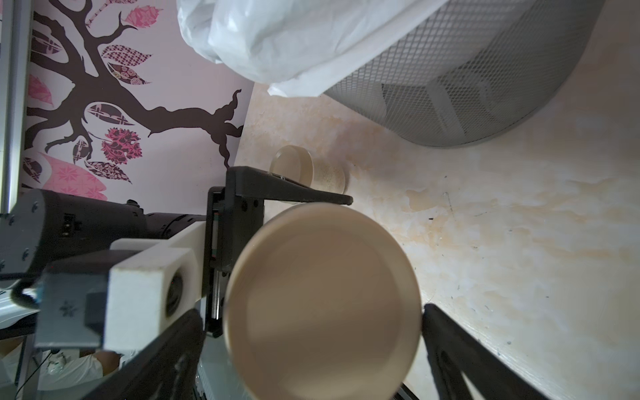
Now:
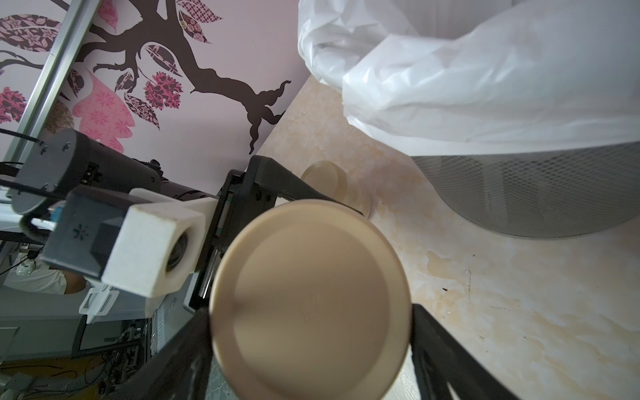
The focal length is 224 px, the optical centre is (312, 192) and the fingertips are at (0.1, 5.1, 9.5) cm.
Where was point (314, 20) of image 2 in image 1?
[185, 8]
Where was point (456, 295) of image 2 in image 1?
[442, 220]
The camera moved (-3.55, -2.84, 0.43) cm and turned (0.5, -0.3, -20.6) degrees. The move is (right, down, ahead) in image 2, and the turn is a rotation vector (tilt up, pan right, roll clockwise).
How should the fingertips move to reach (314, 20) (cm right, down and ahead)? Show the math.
Same point in image 1: (185, 8)
Lens distortion: small, but non-square pixels can throw off triangulation
Depth by eye ≈ 13.0 cm
Right of the camera ≈ 0.1 cm
Down from the camera ≈ -9.3 cm
Offset = (right, down, depth) - fingertips = (0.1, -9.3, 13.0) - (0.1, 5.1, 9.5) = (0.0, -14.4, 3.5) cm
Between the fingers? no
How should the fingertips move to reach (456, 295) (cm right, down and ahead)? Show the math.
Same point in image 1: (442, 220)
Lens distortion: small
Corrected for the turn = (442, 220) rotated by (-0.5, 0.3, 20.6) degrees = (425, 266)
Shift in x = 425 - 456 = -31 px
Pixels from centre = 425 - 312 = 113 px
Depth = (focal length * move right - pixels from centre * move ahead) / shift = (224 * (-3.55) - 113 * 0.43) / (-31) = (-795.2 - 48.59) / (-31) = -843.79 / (-31) = 27.2 cm
Right of the camera ≈ 17.6 cm
Down from the camera ≈ 11.7 cm
Offset = (right, down, depth) - fingertips = (17.6, 11.7, 27.2) - (0.1, 5.1, 9.5) = (17.5, 6.6, 17.7) cm
Between the fingers? no
